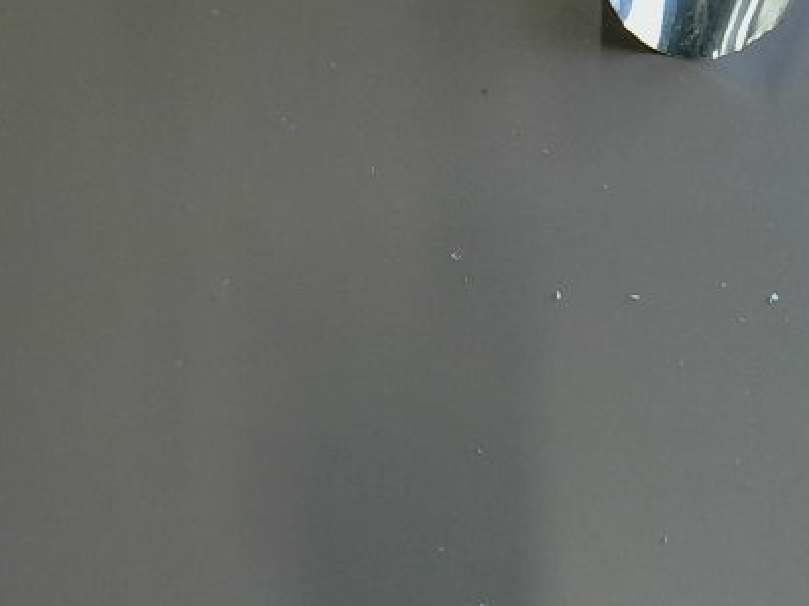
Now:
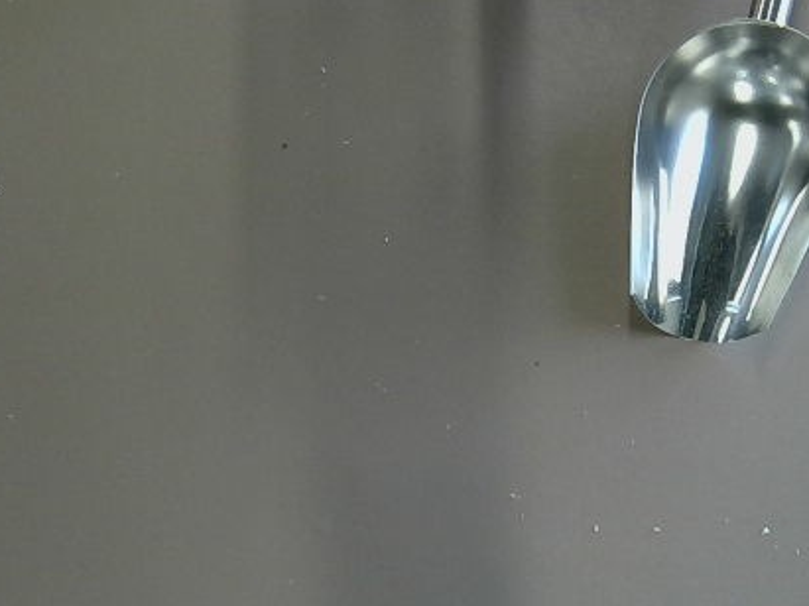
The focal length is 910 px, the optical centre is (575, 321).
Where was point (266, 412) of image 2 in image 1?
[152, 156]
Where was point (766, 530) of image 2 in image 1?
[774, 296]
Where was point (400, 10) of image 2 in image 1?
out of view
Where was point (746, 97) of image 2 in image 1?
out of view
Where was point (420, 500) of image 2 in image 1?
[340, 263]
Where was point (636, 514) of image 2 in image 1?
[610, 278]
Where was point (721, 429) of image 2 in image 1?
[718, 172]
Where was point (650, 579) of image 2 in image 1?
[626, 358]
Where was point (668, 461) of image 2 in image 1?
[650, 212]
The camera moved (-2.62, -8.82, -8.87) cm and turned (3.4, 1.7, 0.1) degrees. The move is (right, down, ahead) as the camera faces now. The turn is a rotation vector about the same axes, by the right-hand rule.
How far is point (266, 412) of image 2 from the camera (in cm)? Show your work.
In image 1: (152, 156)
Lens distortion: small
Without the rotation = (152, 156) rotated by (-3.4, -1.7, -0.1) degrees = (122, 210)
Shift in y = 210 - 412 = -202 px
Pixels from centre = 210 - 321 = -111 px
Depth = (focal length × move down - pixels from centre × move ahead) / shift = (910 × (-8.82) - (-111) × (-8.87)) / (-202) = (-8026.2 - 984.57) / (-202) = -9010.77 / (-202) = 44.6 cm
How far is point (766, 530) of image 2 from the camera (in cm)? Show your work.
In image 1: (774, 296)
Lens distortion: small
Without the rotation = (774, 296) rotated by (-3.4, -1.7, -0.1) degrees = (746, 350)
Shift in y = 350 - 530 = -180 px
Pixels from centre = 350 - 321 = 29 px
Depth = (focal length × move down - pixels from centre × move ahead) / shift = (910 × (-8.82) - 29 × (-8.87)) / (-180) = (-8026.2 - (-257.23)) / (-180) = -7768.97 / (-180) = 43.2 cm
